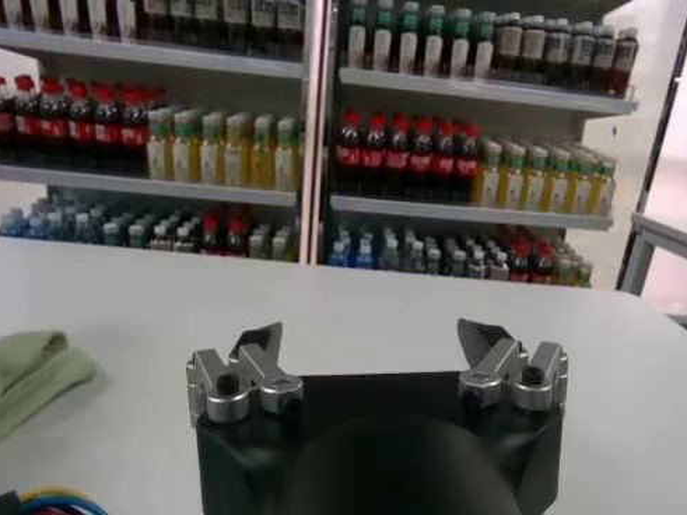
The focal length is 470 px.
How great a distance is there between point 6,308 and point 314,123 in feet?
3.004

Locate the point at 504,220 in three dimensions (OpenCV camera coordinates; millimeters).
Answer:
(486, -112, 1364)

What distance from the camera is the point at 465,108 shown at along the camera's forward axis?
160.6 cm

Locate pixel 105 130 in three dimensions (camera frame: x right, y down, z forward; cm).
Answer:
(-66.5, -35.6, 136.2)

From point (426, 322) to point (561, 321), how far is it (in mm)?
157

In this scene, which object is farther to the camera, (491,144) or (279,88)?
(279,88)

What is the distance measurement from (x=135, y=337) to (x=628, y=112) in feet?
4.856

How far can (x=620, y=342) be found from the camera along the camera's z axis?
0.450 m

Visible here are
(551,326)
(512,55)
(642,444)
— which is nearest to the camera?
(642,444)

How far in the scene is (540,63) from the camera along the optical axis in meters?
1.314

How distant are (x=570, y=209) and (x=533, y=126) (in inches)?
16.27

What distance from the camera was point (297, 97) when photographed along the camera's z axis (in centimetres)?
161.5

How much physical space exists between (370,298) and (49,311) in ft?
0.984

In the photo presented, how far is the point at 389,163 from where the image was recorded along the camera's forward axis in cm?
137.1

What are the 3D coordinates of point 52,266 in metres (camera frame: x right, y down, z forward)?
(-0.314, 0.010, 0.528)

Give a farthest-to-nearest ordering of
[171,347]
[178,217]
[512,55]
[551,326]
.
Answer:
[178,217], [512,55], [551,326], [171,347]

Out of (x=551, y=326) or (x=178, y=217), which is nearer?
(x=551, y=326)

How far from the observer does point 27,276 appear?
0.499 metres

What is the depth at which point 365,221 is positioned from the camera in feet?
5.370

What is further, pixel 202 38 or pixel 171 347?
pixel 202 38

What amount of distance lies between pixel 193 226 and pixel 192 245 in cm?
9.4

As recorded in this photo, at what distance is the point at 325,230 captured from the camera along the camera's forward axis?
4.436 ft

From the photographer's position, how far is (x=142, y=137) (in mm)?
1373
